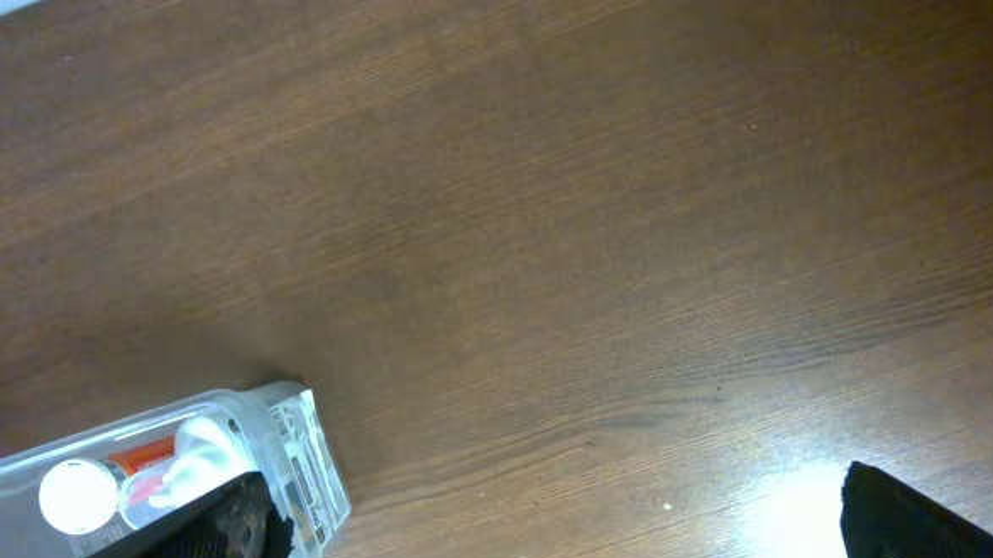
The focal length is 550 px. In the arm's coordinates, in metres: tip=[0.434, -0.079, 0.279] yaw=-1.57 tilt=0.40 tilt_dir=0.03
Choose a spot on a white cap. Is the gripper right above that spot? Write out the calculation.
White cap: at (76, 492)
Where the gripper would land: (544, 340)
Gap right in the picture ~ -0.213 m
Gap up in the picture ~ -0.058 m
Picture right, in the arm's axes = (cos(yaw), sin(yaw)) = (cos(-1.57), sin(-1.57)) = (0.001, -1.000)
Picture up, in the arm's axes = (-sin(yaw), cos(yaw)) = (1.000, 0.001)
Move = gap right * picture right + gap up * picture up = -0.213 * (0.001, -1.000) + (-0.058) * (1.000, 0.001) = (-0.058, 0.213) m
Goal = tip + move = (0.434, -0.079) + (-0.058, 0.213) = (0.376, 0.134) m
Length of the move = sqrt((-0.058)**2 + 0.213**2) = 0.221 m
Lined up (within 0.02 m)? 0.221 >= 0.02, so no
